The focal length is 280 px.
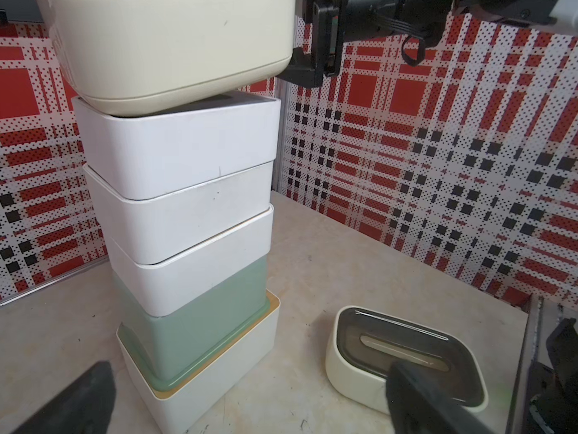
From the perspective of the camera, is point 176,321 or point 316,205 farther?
point 316,205

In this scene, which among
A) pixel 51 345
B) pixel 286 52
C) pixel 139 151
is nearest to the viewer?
pixel 139 151

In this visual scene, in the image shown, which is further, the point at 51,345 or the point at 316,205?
the point at 316,205

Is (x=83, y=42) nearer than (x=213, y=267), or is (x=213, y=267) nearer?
(x=83, y=42)

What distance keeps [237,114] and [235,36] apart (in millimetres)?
57

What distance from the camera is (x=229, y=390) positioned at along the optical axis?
0.410m

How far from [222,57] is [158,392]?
0.329m

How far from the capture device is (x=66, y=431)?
0.064 meters

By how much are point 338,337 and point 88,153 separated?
0.394 metres

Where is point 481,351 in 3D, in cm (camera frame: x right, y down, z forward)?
(33.1, 22.0, 54.5)

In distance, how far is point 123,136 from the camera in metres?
0.182

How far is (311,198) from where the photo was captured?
38.13 inches

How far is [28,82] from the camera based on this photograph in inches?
16.24

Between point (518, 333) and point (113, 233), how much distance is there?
2.328ft

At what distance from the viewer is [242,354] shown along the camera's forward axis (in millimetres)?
395

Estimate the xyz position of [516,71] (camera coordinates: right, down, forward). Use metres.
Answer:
(0.411, -0.250, 0.582)

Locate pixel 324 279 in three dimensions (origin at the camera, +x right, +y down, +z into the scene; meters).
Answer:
(0.073, 0.129, 0.641)

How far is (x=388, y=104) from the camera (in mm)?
734

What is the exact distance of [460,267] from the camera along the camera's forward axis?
2.490ft

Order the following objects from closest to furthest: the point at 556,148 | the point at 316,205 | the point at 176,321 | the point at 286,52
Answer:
1. the point at 286,52
2. the point at 176,321
3. the point at 556,148
4. the point at 316,205

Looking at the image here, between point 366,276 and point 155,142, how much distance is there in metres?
0.572

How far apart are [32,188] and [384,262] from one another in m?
0.774

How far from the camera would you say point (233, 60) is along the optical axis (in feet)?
0.703
